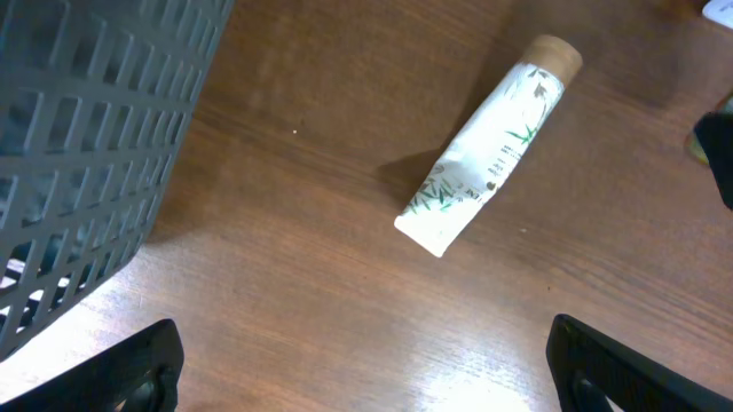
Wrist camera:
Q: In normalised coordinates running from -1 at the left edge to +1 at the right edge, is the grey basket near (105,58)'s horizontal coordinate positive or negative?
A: negative
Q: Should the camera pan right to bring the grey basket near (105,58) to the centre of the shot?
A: no
